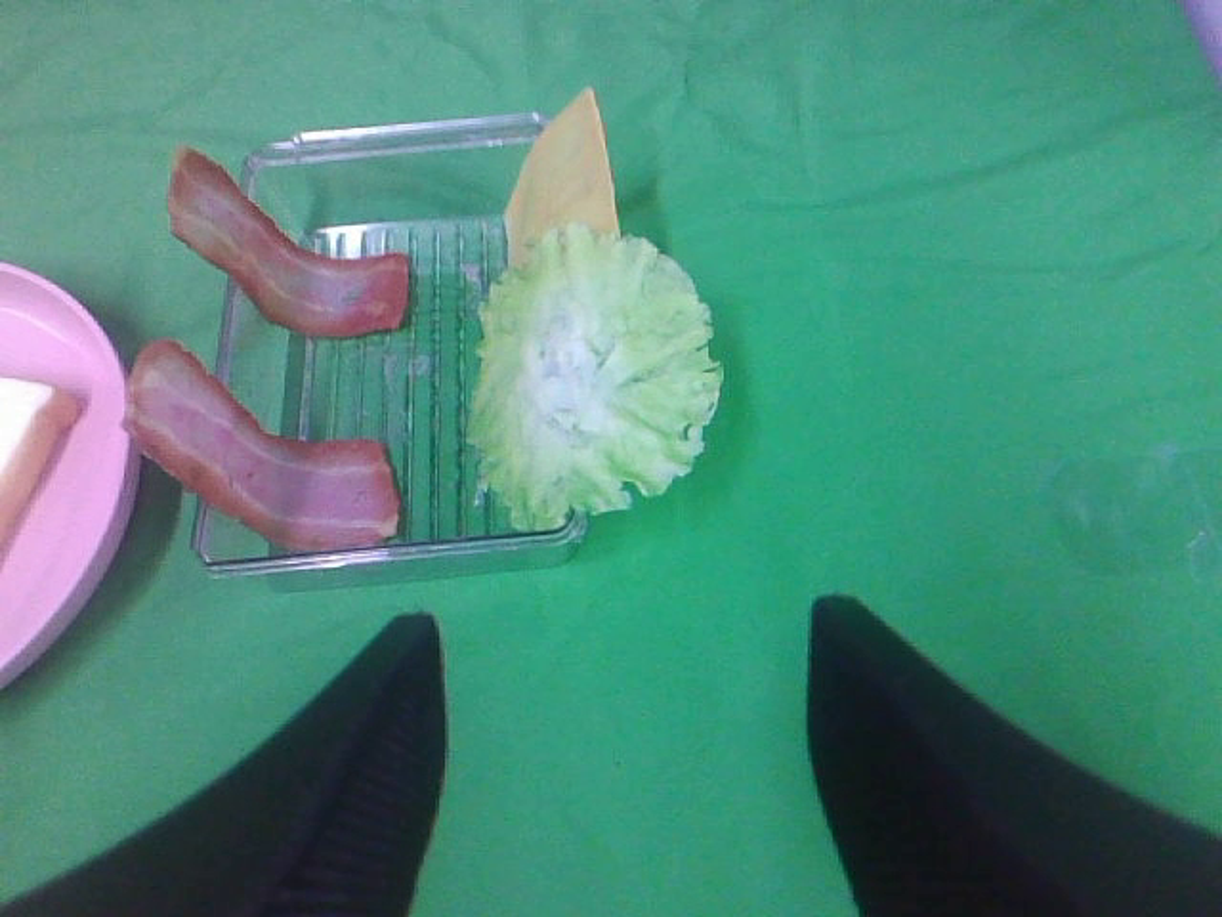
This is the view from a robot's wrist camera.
**Need to know the nearer one: the lettuce at [600, 377] or the bacon strip at [316, 295].**
The lettuce

**the lettuce at [600, 377] broader than 120 millimetres
True or false?**
False

**Give the 3D distance separating the bacon strip at [316, 295] and the plate at [58, 558]. Roughly is fine.**
143 millimetres

